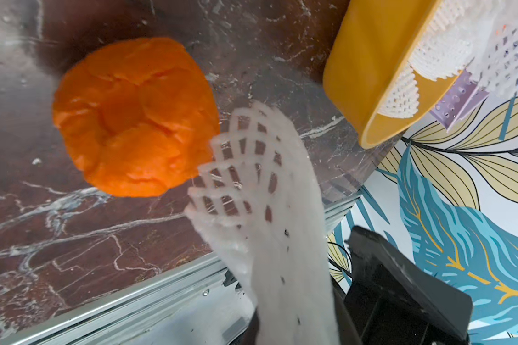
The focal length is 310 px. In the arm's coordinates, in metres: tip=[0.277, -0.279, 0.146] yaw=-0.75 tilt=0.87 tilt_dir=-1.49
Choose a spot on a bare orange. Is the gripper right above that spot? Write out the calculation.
Bare orange: pixel (135, 117)
Spot straight below the gripper: (124, 61)
Offset right in the image ~ -0.008 m, ignoring height (the point only appears right of the landing spot because of the viewpoint)
Offset up in the image ~ 0.023 m, ignoring height (the point only appears below the landing spot because of the viewpoint)
Image right, in the arm's axes = (cos(yaw), sin(yaw)) = (cos(-0.75), sin(-0.75)) = (0.732, -0.682)
Image up, in the arm's axes = (-sin(yaw), cos(yaw)) = (0.682, 0.732)
Move = offset right * image right + offset up * image up = -0.008 * (0.732, -0.682) + 0.023 * (0.682, 0.732) = (0.010, 0.022) m
New position = tip + move = (0.277, -0.279) + (0.010, 0.022) = (0.287, -0.257) m
Distance to move = sqrt(0.010**2 + 0.022**2) = 0.024 m
Lined up (within 0.02 m)? 0.024 >= 0.02, so no
